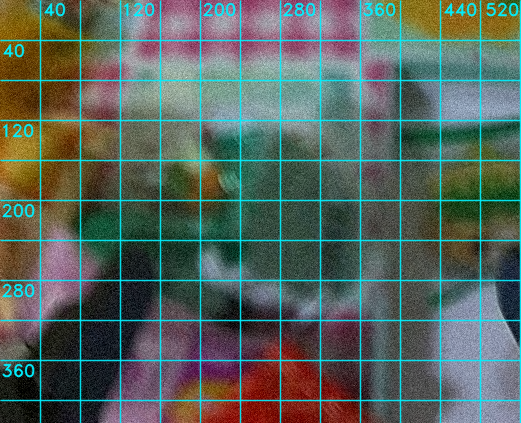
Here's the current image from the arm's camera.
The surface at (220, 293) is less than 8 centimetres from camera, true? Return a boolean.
False

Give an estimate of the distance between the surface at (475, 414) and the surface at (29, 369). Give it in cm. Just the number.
17.0

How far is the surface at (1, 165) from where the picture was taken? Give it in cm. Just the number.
19.1

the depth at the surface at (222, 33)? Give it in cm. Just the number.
25.4

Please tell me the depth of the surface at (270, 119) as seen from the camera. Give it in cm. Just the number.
23.8

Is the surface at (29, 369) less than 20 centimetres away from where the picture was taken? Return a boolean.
True

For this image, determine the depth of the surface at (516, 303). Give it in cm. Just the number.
10.2

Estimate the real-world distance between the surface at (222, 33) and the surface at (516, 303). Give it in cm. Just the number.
20.7

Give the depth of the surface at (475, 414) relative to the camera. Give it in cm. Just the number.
18.0

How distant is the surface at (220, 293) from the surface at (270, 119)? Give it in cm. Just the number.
9.3

